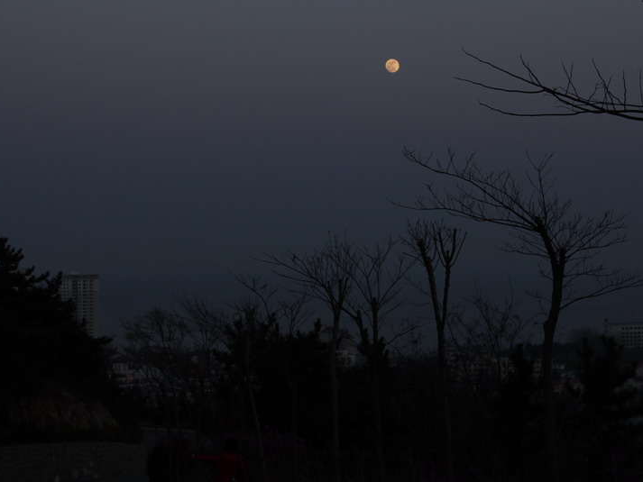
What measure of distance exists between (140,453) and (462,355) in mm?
16818

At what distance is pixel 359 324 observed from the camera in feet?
50.7

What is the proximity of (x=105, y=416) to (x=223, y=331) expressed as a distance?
53.2 feet

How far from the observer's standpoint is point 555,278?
847 cm

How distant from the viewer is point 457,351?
86.0 feet

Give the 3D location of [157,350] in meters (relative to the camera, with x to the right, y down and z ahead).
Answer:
(-5.86, 3.93, 28.78)

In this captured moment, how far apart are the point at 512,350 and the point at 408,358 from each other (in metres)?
7.21

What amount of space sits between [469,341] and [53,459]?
14.9 meters

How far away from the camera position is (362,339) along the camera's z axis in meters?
15.3

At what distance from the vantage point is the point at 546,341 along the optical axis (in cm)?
842

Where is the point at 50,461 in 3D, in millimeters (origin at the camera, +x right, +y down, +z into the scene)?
(-9335, 7626, 27807)

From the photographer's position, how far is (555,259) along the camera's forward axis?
857 cm

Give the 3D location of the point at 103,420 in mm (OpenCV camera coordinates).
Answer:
(-9450, 7775, 34901)

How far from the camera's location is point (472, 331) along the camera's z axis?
26.0 meters

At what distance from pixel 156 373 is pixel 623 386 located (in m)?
17.0

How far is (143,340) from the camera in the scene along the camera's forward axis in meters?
28.9

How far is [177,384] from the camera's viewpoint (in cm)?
2900
